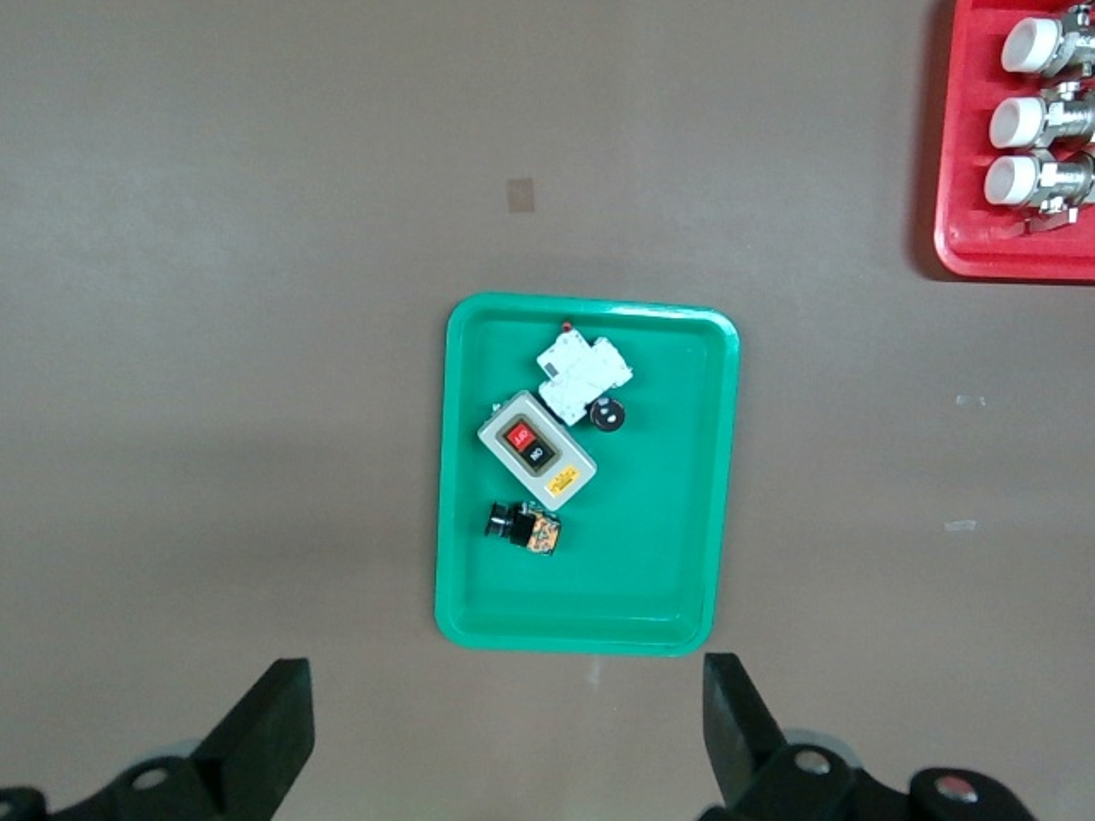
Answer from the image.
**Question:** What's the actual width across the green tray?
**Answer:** About 26.2 cm.

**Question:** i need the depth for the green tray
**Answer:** Maybe 64.8 cm.

